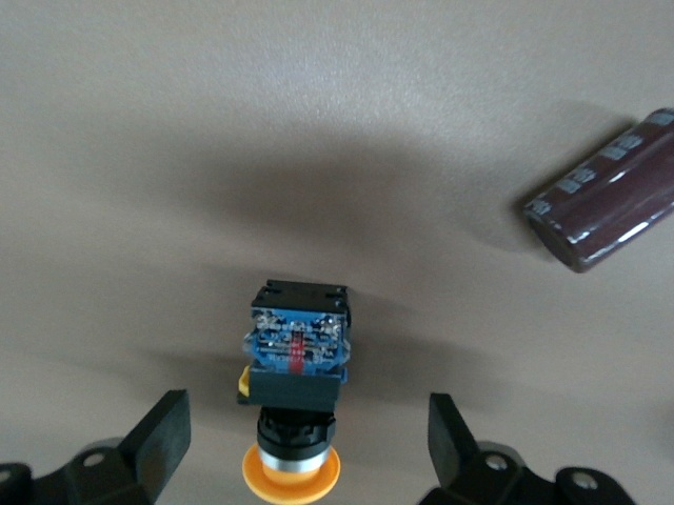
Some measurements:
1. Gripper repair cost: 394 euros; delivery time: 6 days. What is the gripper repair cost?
The gripper repair cost is 394 euros.
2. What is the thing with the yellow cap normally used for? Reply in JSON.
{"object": "push-button switch", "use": "pressed by hand to control an electrical circuit"}
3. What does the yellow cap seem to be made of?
Probably plastic
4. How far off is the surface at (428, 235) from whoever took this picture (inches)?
6
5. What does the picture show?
A push-button switch with a yellow cap and a dark brown cylinder with pale markings lie on a plain light surface, with two black gripper fingers at the bottom edge.
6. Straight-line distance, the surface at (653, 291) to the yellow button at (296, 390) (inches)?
6
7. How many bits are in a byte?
Eight bits
